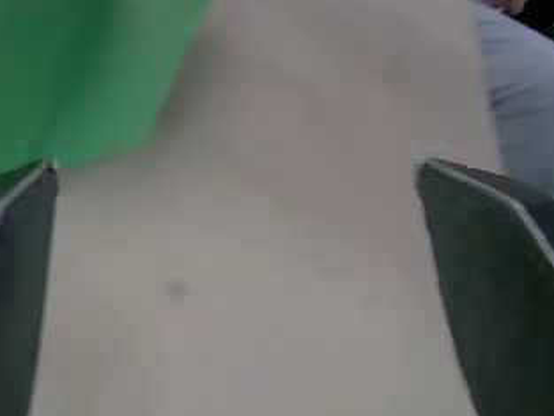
> I need the actual distance from the spot at (370, 16) to the spot at (469, 377), not the on-screen one.
(1) 248 millimetres
(2) 469 millimetres
(3) 131 millimetres
1
> Quick check: how far is the spot at (473, 245) from the spot at (505, 307) (mm)?
10 millimetres.
> Let me know the depth of the spot at (505, 307).
(1) 17 millimetres
(2) 37 millimetres
(3) 79 millimetres
(4) 167 millimetres
3
> What's the range from the camera to the spot at (370, 16)?
(1) 314 millimetres
(2) 214 millimetres
(3) 146 millimetres
1
> Is it the case that the spot at (473, 245) is closer to the camera than the spot at (197, 15)?
(1) No
(2) Yes
2
> What's the camera depth reading for the spot at (469, 377)?
(1) 237 millimetres
(2) 383 millimetres
(3) 146 millimetres
(4) 90 millimetres
4
> The spot at (395, 9) or the spot at (342, 96), which one's closer?
(1) the spot at (342, 96)
(2) the spot at (395, 9)
1
